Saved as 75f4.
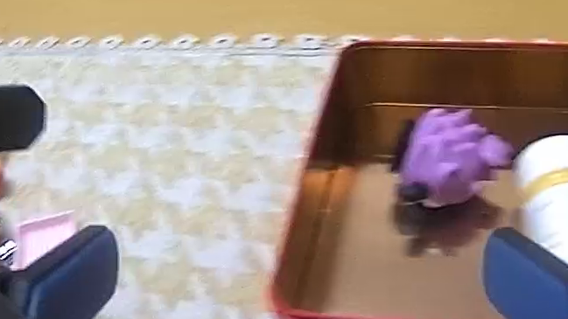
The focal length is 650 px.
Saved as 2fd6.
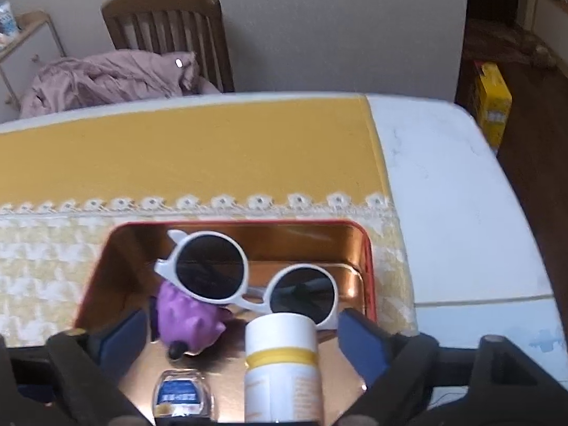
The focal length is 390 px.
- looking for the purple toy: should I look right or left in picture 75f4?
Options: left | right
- right
